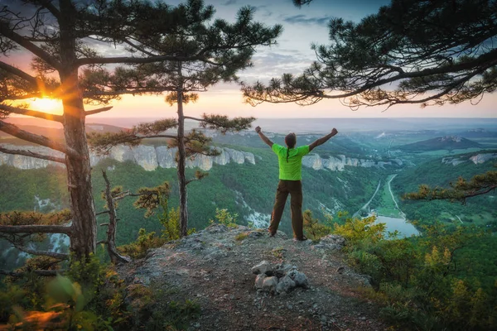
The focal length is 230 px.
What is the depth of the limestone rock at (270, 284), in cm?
388.5
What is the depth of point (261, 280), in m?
4.029
